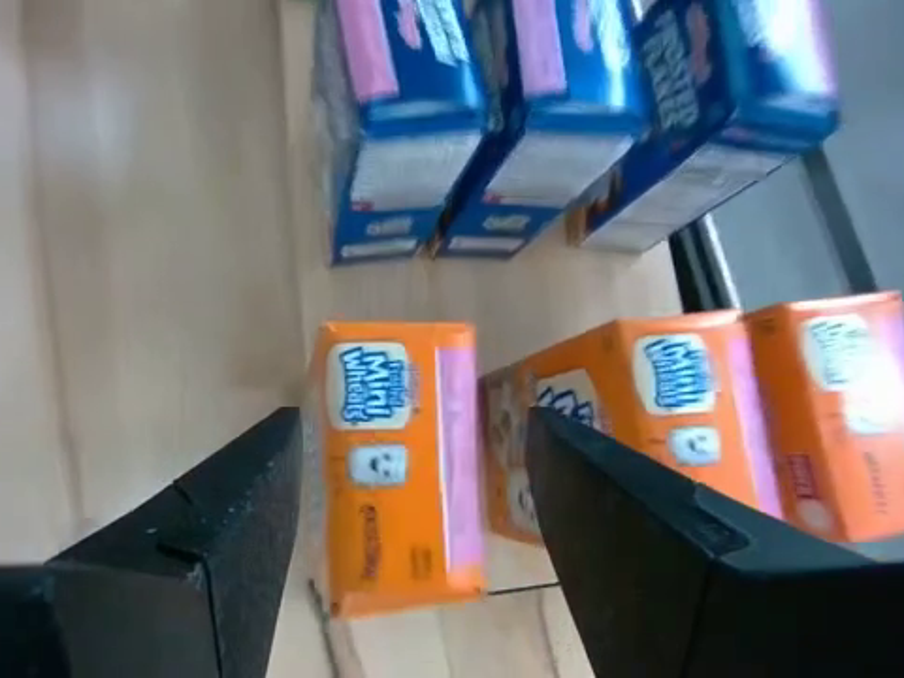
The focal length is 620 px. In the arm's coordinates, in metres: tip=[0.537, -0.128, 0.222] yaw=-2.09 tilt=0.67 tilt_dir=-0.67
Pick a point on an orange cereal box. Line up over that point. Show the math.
Orange cereal box: pixel (648, 377)
Going straight down, the gripper lands at: (391, 464)
Offset right in the picture: about 0.073 m
Offset up in the picture: about 0.026 m
Picture right, in the arm's axes = (cos(yaw), sin(yaw)) = (cos(-2.09), sin(-2.09)) = (-0.496, -0.868)
Picture up, in the arm's axes = (-sin(yaw), cos(yaw)) = (0.868, -0.496)
Move = offset right * picture right + offset up * picture up = 0.073 * (-0.496, -0.868) + 0.026 * (0.868, -0.496) = (-0.014, -0.076) m
Goal = tip + move = (0.537, -0.128) + (-0.014, -0.076) = (0.523, -0.204) m
Distance to move = sqrt((-0.014)^2 + (-0.076)^2) = 0.077 m
Lined up before the move (within 0.02 m)? 0.077 >= 0.02, so no
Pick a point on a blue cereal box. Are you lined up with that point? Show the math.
Blue cereal box: pixel (398, 91)
Going straight down, the gripper lands at: (391, 464)
Offset right in the picture: about 0.002 m
Offset up in the picture: about 0.106 m
Picture right, in the arm's axes = (cos(yaw), sin(yaw)) = (cos(-2.09), sin(-2.09)) = (-0.496, -0.868)
Picture up, in the arm's axes = (-sin(yaw), cos(yaw)) = (0.868, -0.496)
Move = offset right * picture right + offset up * picture up = 0.002 * (-0.496, -0.868) + 0.106 * (0.868, -0.496) = (0.091, -0.054) m
Goal = tip + move = (0.537, -0.128) + (0.091, -0.054) = (0.628, -0.182) m
Distance to move = sqrt(0.091^2 + (-0.054)^2) = 0.106 m
Lined up (within 0.02 m)? 0.106 >= 0.02, so no
